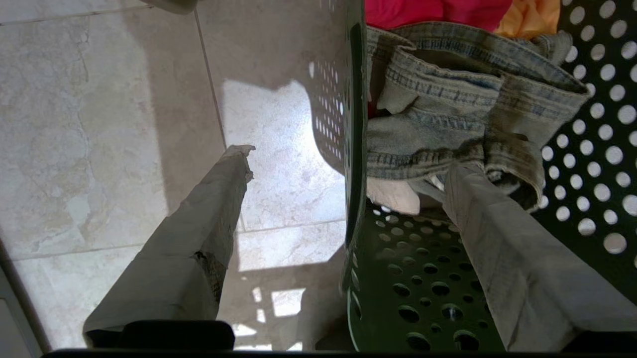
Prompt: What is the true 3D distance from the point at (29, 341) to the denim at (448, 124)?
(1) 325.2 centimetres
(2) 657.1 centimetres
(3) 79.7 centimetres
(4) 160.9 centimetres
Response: (3)

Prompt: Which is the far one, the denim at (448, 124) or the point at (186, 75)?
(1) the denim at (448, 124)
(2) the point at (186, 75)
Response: (2)

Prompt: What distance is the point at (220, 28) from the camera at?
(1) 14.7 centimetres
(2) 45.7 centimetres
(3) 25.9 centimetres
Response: (2)

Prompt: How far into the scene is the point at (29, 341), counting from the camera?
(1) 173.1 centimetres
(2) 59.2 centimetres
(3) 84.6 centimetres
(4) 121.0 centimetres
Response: (2)

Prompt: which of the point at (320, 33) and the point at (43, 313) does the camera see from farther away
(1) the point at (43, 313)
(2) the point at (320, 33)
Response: (1)

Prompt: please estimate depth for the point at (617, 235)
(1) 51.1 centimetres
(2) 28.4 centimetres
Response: (2)

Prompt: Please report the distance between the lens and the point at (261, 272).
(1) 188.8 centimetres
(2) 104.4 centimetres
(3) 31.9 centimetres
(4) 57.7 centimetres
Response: (4)

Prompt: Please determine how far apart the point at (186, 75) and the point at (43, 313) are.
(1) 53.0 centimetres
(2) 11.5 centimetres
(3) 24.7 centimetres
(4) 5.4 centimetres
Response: (1)

